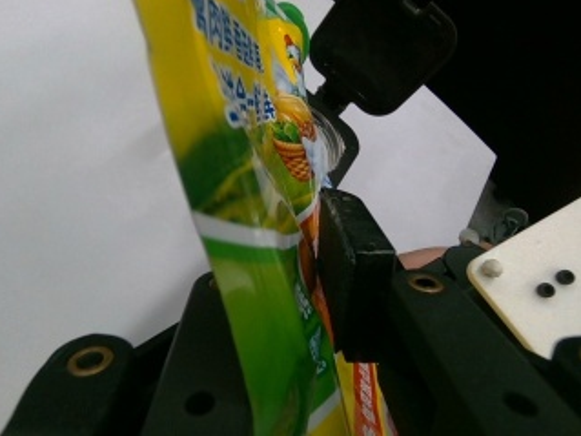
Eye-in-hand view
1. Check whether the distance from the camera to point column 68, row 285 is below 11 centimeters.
No
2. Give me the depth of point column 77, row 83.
27.9 centimeters.
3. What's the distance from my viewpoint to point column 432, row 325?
It's about 6.6 centimeters away.
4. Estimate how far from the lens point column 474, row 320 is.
It's roughly 6.8 centimeters from the lens.
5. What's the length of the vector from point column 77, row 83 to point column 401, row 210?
They're about 29.8 centimeters apart.
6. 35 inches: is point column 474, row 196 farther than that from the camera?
No
